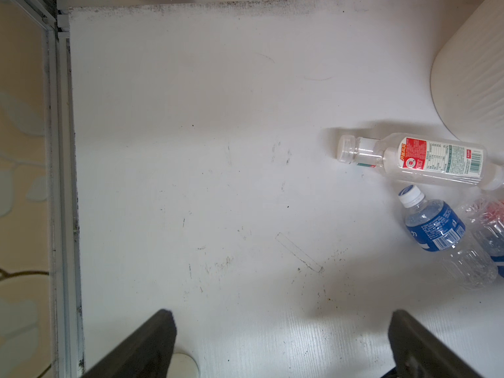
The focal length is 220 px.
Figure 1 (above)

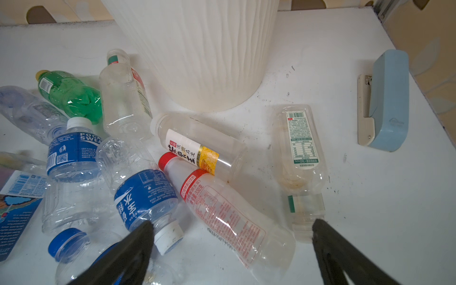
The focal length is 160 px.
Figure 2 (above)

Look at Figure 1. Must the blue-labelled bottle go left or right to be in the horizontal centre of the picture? left
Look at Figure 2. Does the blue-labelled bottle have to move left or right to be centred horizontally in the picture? right
